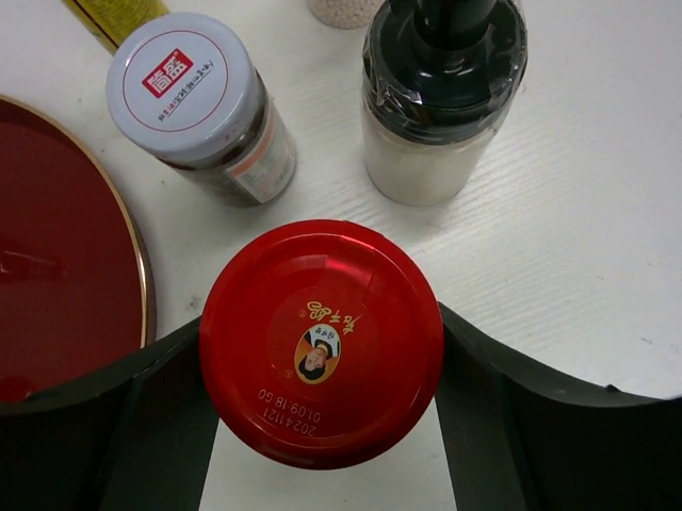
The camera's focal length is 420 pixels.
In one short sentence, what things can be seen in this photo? A red-lidded jar between black gripper fingers, a white-lidded jar, a black-topped bottle, a dark red plate-like item, and parts of a yellow item and a pale item on a white surface.
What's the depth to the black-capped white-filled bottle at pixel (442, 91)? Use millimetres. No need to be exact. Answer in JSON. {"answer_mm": 141}
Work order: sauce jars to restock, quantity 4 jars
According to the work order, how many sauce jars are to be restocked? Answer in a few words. 4 jars
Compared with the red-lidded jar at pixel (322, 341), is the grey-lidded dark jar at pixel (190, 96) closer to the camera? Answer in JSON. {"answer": false}
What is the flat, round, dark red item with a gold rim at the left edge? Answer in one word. Plate
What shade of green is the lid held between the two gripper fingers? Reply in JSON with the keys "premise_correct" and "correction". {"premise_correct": false, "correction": "The lid between the gripper fingers is red, not green."}
